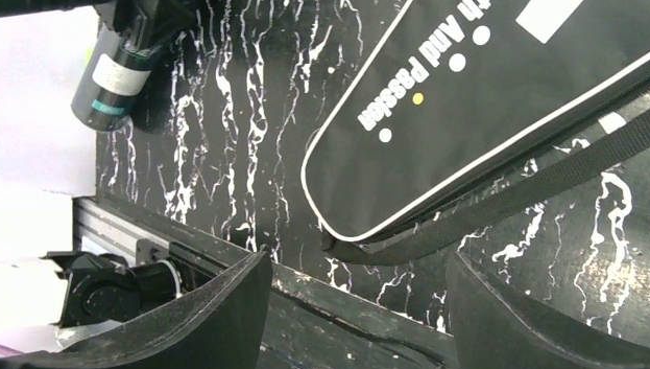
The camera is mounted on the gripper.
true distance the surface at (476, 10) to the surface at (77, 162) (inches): 27.8
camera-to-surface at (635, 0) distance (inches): 9.6
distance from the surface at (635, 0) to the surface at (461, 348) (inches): 9.3
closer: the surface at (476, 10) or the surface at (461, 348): surface at (461, 348)
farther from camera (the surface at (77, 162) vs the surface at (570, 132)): surface at (77, 162)
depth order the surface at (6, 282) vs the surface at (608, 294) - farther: surface at (6, 282)
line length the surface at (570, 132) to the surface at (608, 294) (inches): 4.1
